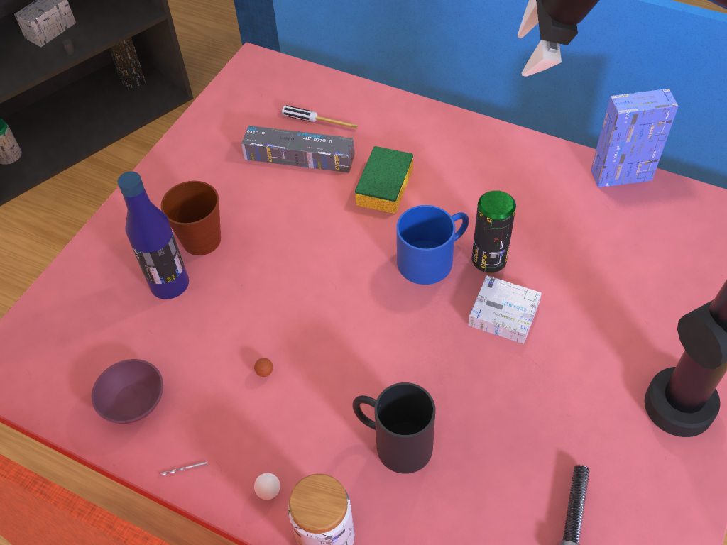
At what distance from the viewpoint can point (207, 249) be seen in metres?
1.28

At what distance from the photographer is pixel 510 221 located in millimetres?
1161

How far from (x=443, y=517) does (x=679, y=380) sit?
1.113ft

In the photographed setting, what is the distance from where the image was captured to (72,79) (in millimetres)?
2644

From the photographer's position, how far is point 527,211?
1.32 m

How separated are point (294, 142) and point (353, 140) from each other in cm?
9.6

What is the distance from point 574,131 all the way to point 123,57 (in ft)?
5.05

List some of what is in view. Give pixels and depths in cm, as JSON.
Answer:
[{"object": "jar", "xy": [321, 512], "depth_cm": 92.0}, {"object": "mug", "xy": [427, 234], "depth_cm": 127.8}]

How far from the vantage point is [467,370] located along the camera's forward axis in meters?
1.16

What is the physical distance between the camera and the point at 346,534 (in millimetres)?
956

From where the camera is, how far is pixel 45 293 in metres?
1.26

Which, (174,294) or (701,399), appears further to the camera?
(174,294)

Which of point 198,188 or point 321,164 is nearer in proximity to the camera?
point 198,188

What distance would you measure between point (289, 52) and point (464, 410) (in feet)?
3.11

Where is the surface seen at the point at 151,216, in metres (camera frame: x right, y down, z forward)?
(-0.286, -0.075, 1.123)

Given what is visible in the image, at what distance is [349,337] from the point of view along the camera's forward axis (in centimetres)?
119.6

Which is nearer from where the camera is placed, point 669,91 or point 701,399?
point 701,399

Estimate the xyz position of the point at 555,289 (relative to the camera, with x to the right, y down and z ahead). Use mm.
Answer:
(284, 25, 1232)
